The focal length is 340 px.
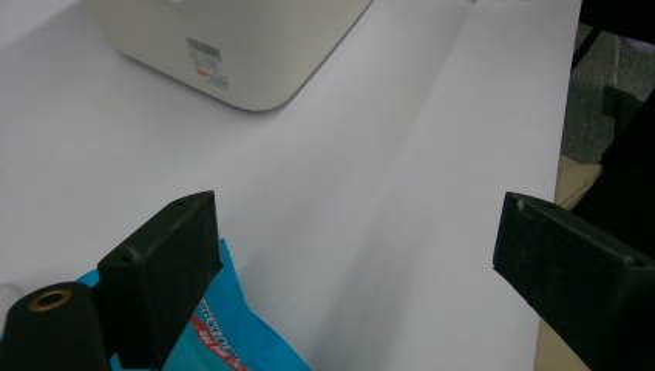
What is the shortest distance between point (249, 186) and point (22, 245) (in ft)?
0.445

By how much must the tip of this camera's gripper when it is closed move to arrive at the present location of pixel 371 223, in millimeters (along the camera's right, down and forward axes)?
(19, 17, 107)

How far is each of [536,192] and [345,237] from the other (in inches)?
5.76

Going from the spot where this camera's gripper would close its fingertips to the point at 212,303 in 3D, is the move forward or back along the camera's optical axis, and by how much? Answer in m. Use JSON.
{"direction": "forward", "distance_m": 0.040}

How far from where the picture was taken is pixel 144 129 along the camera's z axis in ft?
0.800

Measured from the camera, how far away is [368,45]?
0.307m

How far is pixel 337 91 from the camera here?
276 millimetres

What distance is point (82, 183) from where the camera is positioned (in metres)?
0.219

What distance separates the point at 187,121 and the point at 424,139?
0.589 feet

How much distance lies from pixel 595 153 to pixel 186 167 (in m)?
1.402

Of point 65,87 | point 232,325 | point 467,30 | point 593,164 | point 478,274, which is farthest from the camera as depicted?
point 593,164

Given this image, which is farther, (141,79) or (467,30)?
(467,30)

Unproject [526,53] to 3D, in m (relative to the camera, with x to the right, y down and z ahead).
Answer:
(0.189, -0.126, 0.317)

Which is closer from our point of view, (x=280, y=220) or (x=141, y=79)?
(x=280, y=220)

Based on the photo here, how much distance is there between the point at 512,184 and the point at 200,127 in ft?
0.766

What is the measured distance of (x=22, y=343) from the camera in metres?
0.050

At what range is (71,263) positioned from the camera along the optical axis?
194mm

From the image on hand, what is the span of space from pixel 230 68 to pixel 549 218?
0.195 m

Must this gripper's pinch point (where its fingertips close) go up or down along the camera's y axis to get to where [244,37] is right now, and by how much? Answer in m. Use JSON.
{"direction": "up", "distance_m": 0.091}

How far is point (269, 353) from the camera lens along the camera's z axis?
0.147 metres

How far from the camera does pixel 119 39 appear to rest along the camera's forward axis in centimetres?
25.1

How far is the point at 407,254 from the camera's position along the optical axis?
21.2 cm

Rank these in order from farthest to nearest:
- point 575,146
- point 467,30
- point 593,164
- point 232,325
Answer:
1. point 575,146
2. point 593,164
3. point 467,30
4. point 232,325

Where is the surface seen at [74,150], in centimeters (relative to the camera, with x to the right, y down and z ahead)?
(-17.5, -2.4, 23.0)

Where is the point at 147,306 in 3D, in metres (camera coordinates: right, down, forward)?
(-0.034, 0.023, 0.064)

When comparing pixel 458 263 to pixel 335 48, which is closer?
pixel 458 263

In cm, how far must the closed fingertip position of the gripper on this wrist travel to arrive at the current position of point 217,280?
9.0
